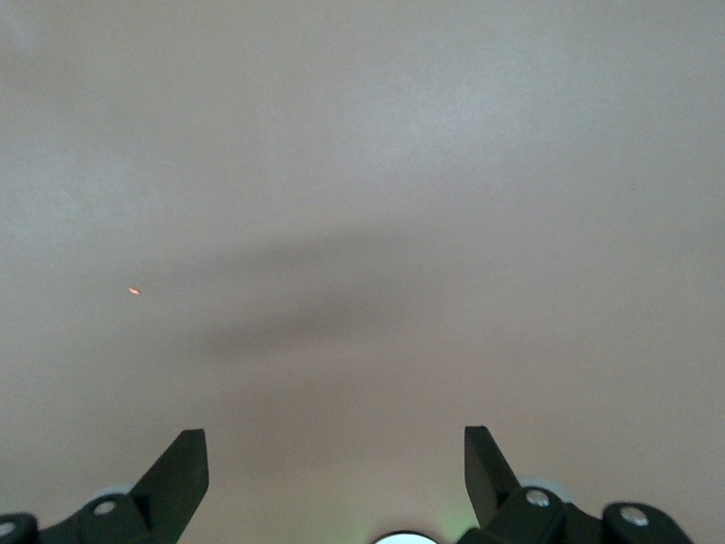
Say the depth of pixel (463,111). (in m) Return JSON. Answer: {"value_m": 0.557}
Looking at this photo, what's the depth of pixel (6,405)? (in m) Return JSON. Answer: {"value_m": 0.691}
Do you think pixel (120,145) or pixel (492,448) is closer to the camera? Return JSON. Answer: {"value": "pixel (492,448)"}
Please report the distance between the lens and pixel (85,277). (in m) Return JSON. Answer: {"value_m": 0.634}
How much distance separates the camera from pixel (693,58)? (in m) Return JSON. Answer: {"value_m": 0.529}
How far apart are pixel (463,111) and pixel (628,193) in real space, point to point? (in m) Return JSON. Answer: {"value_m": 0.242}
